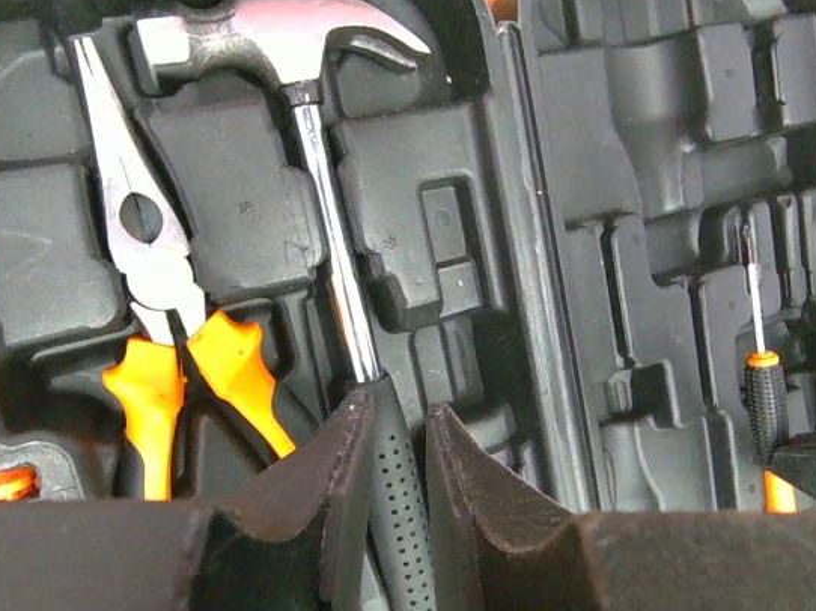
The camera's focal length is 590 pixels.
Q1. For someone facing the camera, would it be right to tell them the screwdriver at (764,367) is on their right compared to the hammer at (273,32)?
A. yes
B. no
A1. B

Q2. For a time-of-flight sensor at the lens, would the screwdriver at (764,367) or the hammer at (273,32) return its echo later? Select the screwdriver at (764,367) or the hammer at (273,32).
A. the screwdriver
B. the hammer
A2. A

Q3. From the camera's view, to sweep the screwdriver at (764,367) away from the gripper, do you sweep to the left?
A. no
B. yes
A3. A

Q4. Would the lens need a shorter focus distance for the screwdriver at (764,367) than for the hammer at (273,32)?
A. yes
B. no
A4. B

